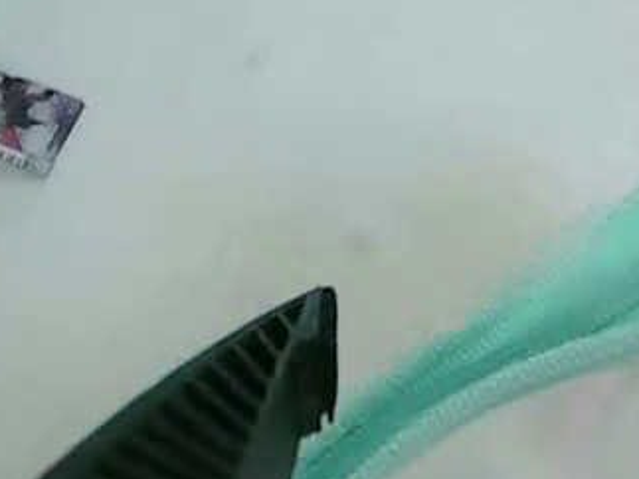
**Question:** In terms of depth, which comes first from the camera: the surface at (212,313) or the surface at (36,50)?
**Answer:** The surface at (212,313).

**Question:** Estimate the camera's range to the surface at (12,107). In centimetres, please. A rough figure will do.
**Answer:** 52cm.

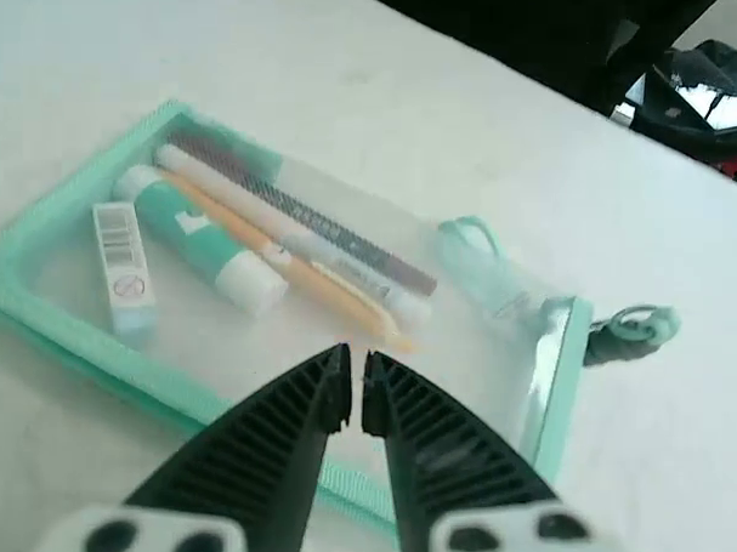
**Question:** In terms of depth, which comes first from the camera: the surface at (85,187) or the surface at (347,186)?
**Answer:** The surface at (85,187).

**Question:** Estimate the camera's range to the surface at (406,170). In centimetres, please. A rough figure will do.
**Answer:** 32cm.

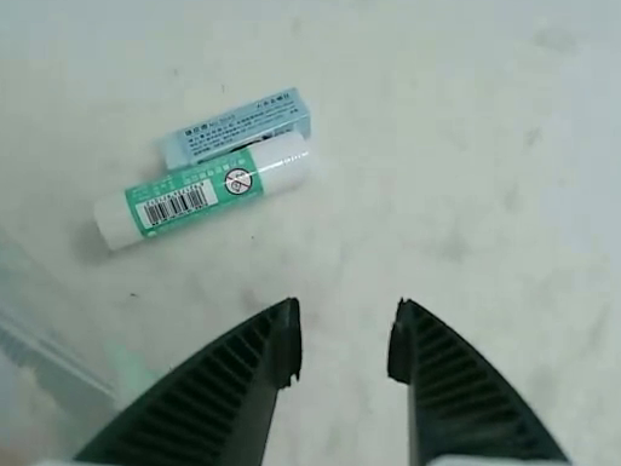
**Question:** In terms of depth, which comes first from the camera: the surface at (609,202) or the surface at (328,424)?
**Answer:** The surface at (328,424).

**Question:** Estimate the camera's range to the surface at (488,433). In centimetres, please. A rough figure will do.
**Answer:** 9cm.

